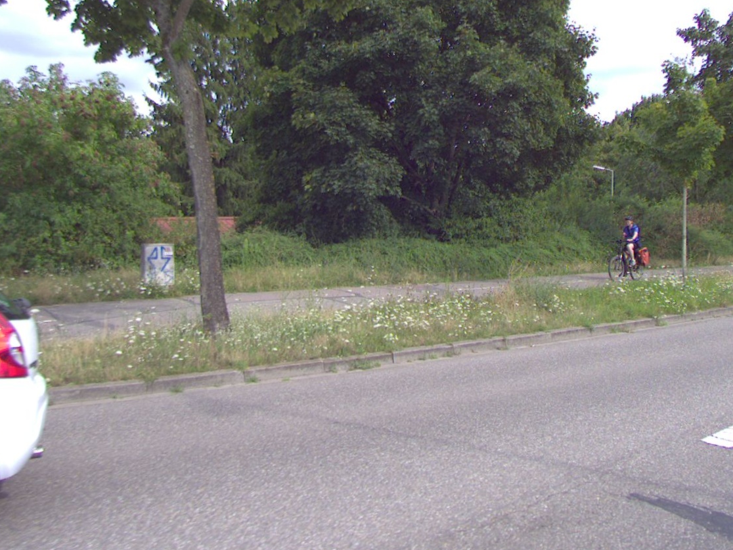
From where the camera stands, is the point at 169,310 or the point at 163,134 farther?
the point at 163,134

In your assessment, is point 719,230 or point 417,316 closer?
point 417,316

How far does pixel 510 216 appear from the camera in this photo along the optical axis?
2067cm

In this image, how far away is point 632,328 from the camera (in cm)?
1090

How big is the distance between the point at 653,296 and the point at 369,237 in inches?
309

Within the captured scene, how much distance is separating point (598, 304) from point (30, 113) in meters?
12.2

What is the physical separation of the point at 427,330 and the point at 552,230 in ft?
46.8

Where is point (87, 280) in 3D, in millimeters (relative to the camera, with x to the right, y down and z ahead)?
(-5549, 115, 12951)

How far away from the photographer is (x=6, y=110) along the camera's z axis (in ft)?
43.2

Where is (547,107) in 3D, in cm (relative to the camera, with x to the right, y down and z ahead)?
(587, -524, 2091)

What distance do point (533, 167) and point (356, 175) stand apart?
7.34 meters

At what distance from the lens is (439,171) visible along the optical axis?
67.6 ft

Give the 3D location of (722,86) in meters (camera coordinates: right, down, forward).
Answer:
(12.13, -6.18, 21.96)

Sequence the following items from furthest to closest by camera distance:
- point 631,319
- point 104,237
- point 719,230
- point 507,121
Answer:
point 719,230 → point 507,121 → point 104,237 → point 631,319

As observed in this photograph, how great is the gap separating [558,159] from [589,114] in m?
1.75

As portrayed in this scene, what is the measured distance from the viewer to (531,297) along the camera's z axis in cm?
1211

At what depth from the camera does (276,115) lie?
20.3 m

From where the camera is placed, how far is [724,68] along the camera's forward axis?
23.6m

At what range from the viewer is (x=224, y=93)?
3827cm

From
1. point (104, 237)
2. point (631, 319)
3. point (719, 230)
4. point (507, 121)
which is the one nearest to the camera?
point (631, 319)

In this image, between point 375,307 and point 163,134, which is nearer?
point 375,307

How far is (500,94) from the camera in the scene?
17004 mm

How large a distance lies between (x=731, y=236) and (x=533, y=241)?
1609 centimetres
